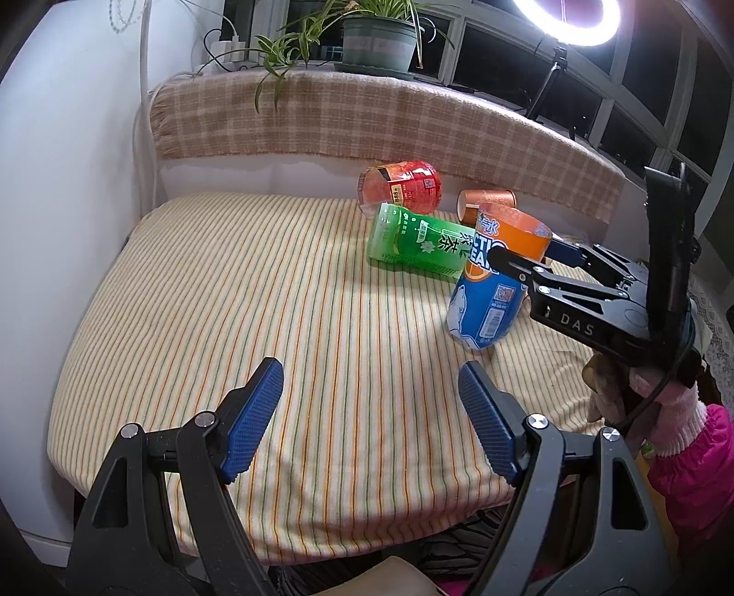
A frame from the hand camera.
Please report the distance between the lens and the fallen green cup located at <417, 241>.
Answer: 0.287m
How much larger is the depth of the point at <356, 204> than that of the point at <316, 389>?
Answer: 0.207m
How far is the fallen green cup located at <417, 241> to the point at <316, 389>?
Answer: 0.176m
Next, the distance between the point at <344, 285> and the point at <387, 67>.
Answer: 0.379m
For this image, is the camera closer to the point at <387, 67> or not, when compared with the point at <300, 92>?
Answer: nope
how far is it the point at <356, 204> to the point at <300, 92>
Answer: 0.192m
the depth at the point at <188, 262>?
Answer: 0.279m
